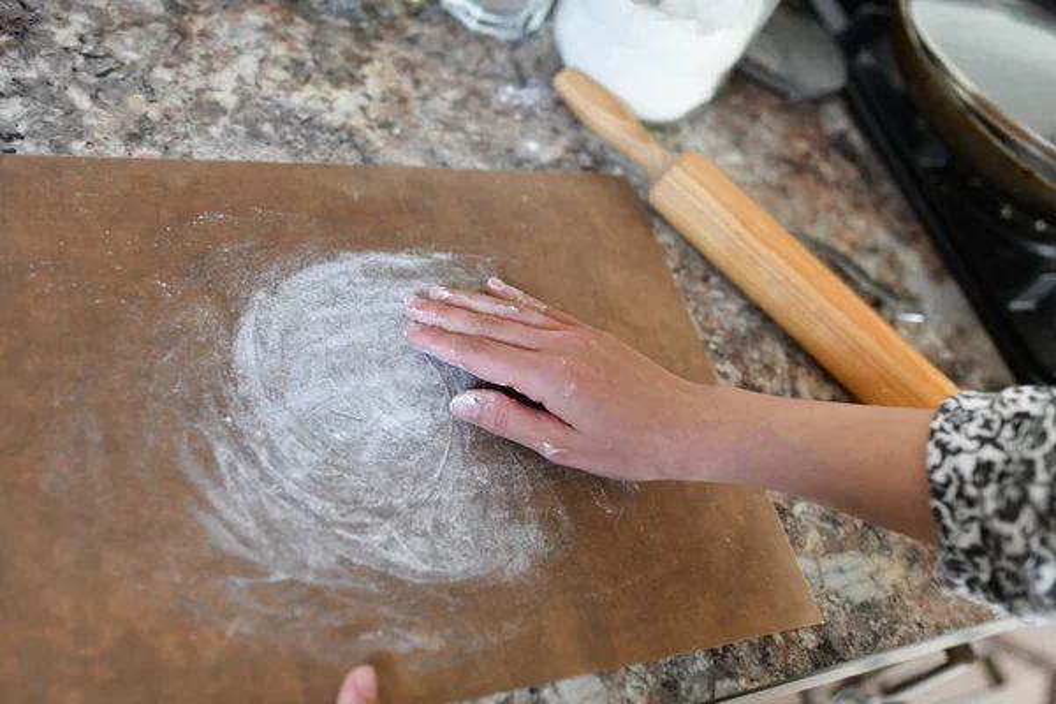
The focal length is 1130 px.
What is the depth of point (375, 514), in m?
0.55
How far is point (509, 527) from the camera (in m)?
0.57
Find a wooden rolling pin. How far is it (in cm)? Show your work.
Position in the image: (766, 259)
Edges: (558, 76), (931, 407)
Size in pixels = √((931 − 558)² + (407 − 76)²) = 499 px
Physical size ≈ 32.0 cm
Depth = focal length × physical size ÷ size in pixels = 1130 × 32.0 ÷ 499 = 72.5 cm
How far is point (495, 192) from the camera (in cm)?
70.2
